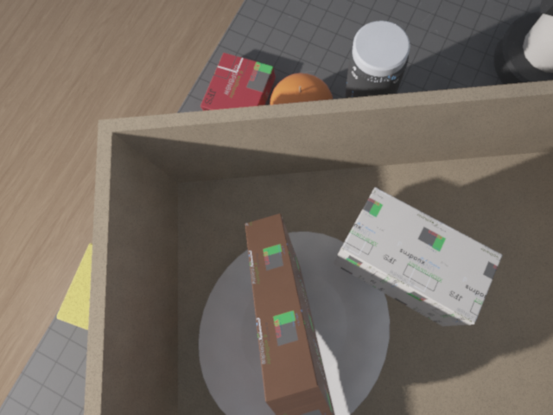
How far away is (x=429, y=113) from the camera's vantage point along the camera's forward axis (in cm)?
36.1

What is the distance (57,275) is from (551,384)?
1427mm

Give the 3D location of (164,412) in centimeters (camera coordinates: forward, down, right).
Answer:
(43.4, 22.4, -12.1)

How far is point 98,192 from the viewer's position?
0.361m

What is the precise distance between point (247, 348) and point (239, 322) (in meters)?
0.032

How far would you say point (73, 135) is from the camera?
1.495 meters

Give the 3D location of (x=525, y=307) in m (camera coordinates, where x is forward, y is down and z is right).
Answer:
(0.446, 0.122, 0.303)

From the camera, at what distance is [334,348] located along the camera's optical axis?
396 millimetres

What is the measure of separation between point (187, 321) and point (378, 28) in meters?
0.405

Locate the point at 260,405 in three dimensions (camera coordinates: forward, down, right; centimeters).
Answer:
(39.0, 19.9, -1.5)

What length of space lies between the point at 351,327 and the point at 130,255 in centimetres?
23.2

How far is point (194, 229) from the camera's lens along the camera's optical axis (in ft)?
1.698

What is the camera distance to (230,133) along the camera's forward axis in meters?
0.387

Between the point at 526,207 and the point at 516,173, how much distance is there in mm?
46

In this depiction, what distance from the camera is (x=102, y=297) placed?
339 millimetres

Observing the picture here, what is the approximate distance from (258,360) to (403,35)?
37.5cm

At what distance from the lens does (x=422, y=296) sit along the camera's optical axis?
32.1 centimetres

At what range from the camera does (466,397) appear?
434mm
